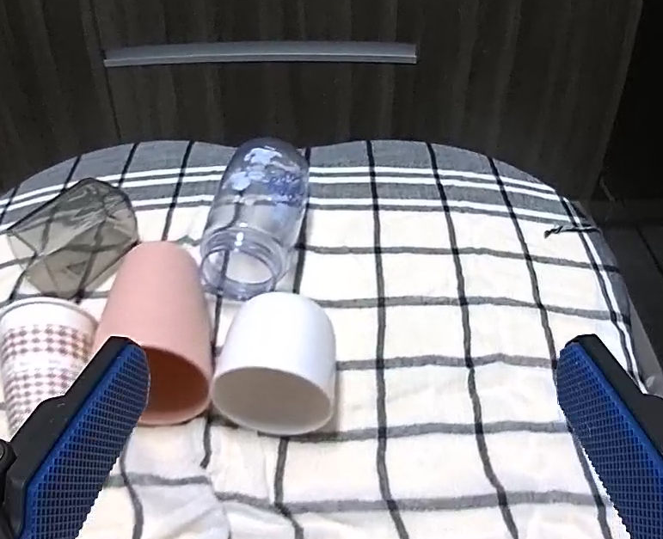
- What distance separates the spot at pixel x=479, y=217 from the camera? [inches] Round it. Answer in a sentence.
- The camera is separated from the spot at pixel x=479, y=217 by 18 inches.
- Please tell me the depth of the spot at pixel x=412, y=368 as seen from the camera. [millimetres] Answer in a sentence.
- The estimated depth of the spot at pixel x=412, y=368 from the camera is 346 millimetres.
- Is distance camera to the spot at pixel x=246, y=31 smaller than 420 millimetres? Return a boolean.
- False
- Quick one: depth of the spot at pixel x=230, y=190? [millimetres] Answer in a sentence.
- The z-distance from the camera to the spot at pixel x=230, y=190 is 375 millimetres.
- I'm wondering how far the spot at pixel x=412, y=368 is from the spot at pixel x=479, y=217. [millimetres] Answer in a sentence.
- The Euclidean distance from the spot at pixel x=479, y=217 to the spot at pixel x=412, y=368 measures 171 millimetres.
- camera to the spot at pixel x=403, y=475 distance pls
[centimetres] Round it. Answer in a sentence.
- Along the camera's viewing axis, the spot at pixel x=403, y=475 is 29 centimetres out.
